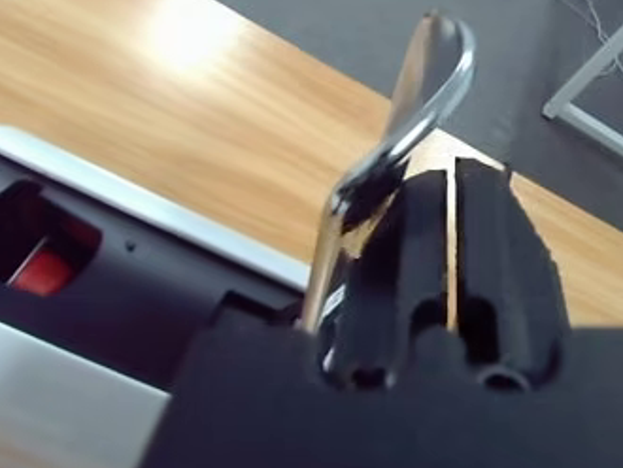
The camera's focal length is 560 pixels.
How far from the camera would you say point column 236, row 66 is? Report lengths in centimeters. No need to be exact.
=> Its depth is about 54 centimeters.
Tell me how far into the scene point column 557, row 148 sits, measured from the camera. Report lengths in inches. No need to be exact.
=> Close to 68 inches.
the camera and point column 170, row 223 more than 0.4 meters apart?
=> no
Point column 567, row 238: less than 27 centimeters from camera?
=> no
